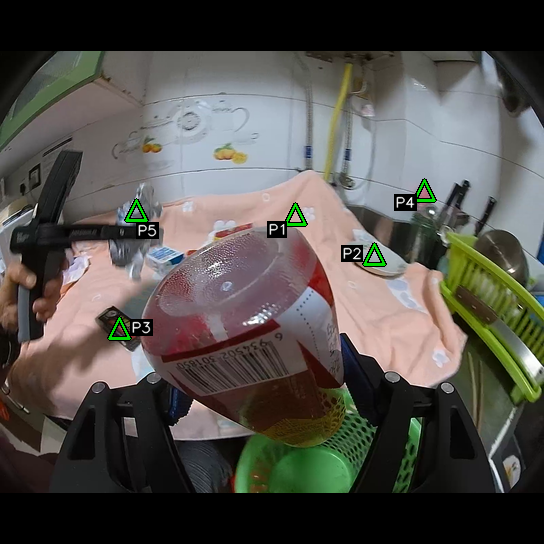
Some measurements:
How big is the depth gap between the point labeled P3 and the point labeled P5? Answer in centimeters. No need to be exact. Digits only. 7
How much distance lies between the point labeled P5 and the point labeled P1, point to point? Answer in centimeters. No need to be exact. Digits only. 46
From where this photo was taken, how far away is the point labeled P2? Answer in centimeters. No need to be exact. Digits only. 58
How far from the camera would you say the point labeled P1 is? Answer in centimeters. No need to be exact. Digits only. 58
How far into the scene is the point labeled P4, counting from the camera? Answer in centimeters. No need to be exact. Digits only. 51
